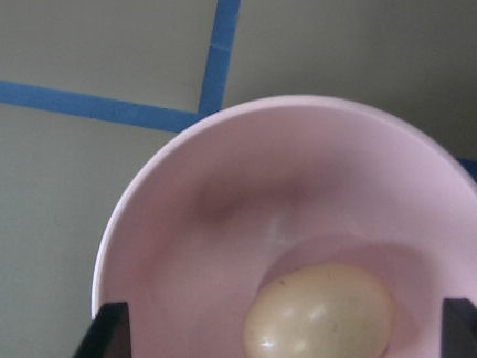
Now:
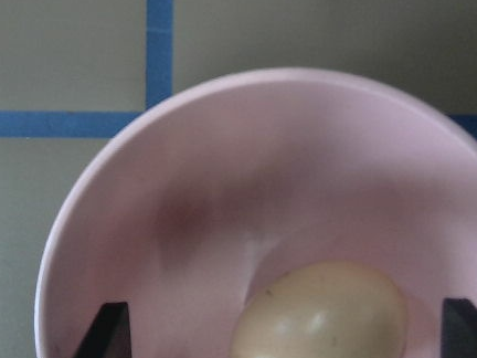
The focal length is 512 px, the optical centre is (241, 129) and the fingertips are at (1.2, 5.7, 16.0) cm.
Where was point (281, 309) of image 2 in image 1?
[291, 297]
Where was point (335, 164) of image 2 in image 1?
[352, 183]
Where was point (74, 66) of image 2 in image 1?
[143, 66]
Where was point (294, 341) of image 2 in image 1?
[299, 324]
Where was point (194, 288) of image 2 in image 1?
[219, 268]
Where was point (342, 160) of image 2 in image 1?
[360, 181]
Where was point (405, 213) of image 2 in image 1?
[406, 233]
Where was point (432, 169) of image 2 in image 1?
[435, 198]
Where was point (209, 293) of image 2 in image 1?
[230, 274]
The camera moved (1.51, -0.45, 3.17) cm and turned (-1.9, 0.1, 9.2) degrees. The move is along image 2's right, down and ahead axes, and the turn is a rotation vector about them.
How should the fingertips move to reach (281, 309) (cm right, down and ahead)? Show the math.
Same point in image 1: (291, 297)
Lens distortion: small
Without the rotation = (291, 297) rotated by (1.9, -0.1, -9.2) degrees = (314, 268)
Parallax in y = 268 − 309 = -41 px
Pixels from centre = 268 − 129 = 139 px
Depth = (focal length × move down − pixels from centre × move ahead) ÷ parallax = (512 × (-0.45) − 139 × 3.17) ÷ (-41) = (-230.4 − 440.63) ÷ (-41) = -671.03 ÷ (-41) = 16.4 cm
Right of the camera = (x − centre x) × depth ÷ focal length = (281 − 241) × 16.4 ÷ 512 = 1.3 cm
Down from the camera = (y − centre y) × depth ÷ focal length = (309 − 129) × 16.4 ÷ 512 = 5.8 cm
Offset = (right, down, depth) − fingertips = (1.3, 5.8, 16.4) − (1.2, 5.7, 16.0) = (0.1, 0.1, 0.4) cm
Would closing now pinch that exact spot? yes
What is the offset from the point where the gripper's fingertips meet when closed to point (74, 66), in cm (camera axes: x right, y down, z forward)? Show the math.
Same point in image 1: (143, 66)
Lens distortion: small
Without the rotation = (143, 66) rotated by (1.9, -0.1, -9.2) degrees = (131, 65)
Parallax in x = 131 − 74 = 57 px
Pixels from centre = 131 − 241 = -110 px
Depth = (focal length × move right − pixels from centre × move ahead) ÷ parallax = (512 × 1.51 − (-110) × 3.17) ÷ 57 = (773.12 − (-348.7)) ÷ 57 = 1121.82 ÷ 57 = 19.7 cm
Right of the camera = (x − centre x) × depth ÷ focal length = (74 − 241) × 19.7 ÷ 512 = -6.4 cm
Down from the camera = (y − centre y) × depth ÷ focal length = (66 − 129) × 19.7 ÷ 512 = -2.4 cm
Offset = (right, down, depth) − fingertips = (-6.4, -2.4, 19.7) − (1.2, 5.7, 16.0) = (-7.6, -8.1, 3.7) cm
Would closing now pinch that exact spot? no
